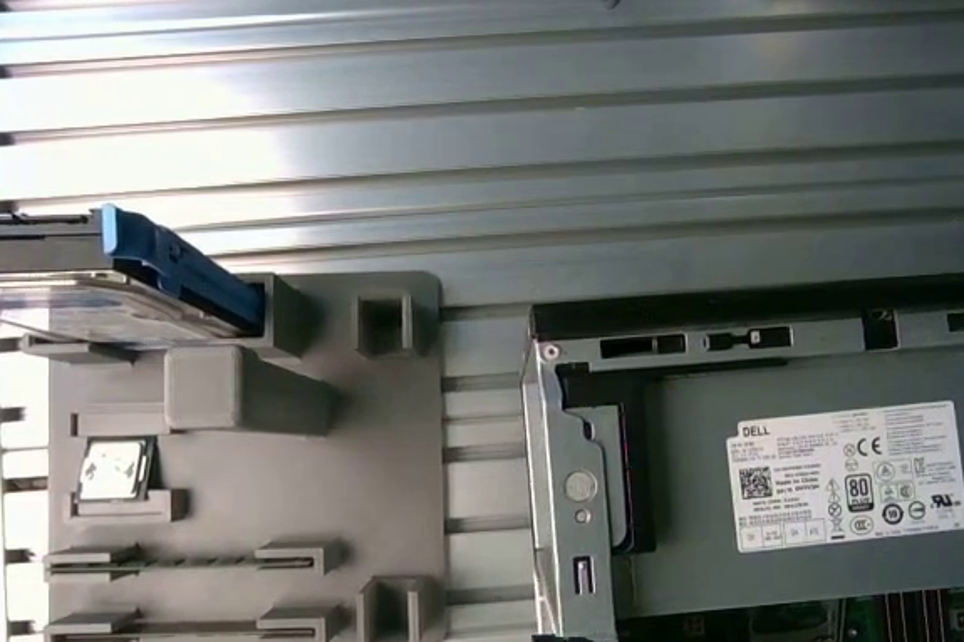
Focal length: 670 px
The true width of the white label is 0.043 m.
Looking at the disk and the grey fixture plate, the camera sits closer to the disk.
The object referred to as the white label is roughly 0.077 m long.
The straight-line distance between the white label located at x=820, y=486 and the grey fixture plate located at x=252, y=486 is 0.288 m.
The small chip has a depth from the camera of 0.355 m.
Between the small chip located at x=114, y=475 and the disk located at x=108, y=277, the distance is 0.170 m.
